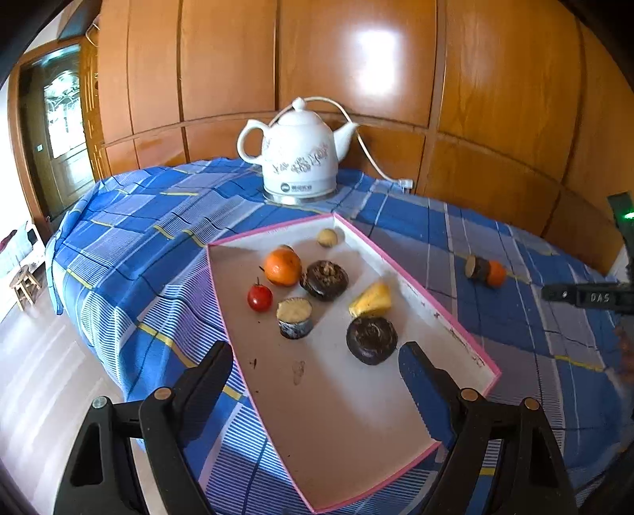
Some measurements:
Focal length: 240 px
If a scanner read this picture from top to bottom, which of the white kettle seen at (298,159) or the small red tomato seen at (260,298) would get scanned first?
1) the small red tomato 2) the white kettle
Answer: 2
Does the yellow wedge seen at (371,300) fall short of being as far from the camera as the white kettle seen at (298,159)?
1) yes 2) no
Answer: 1
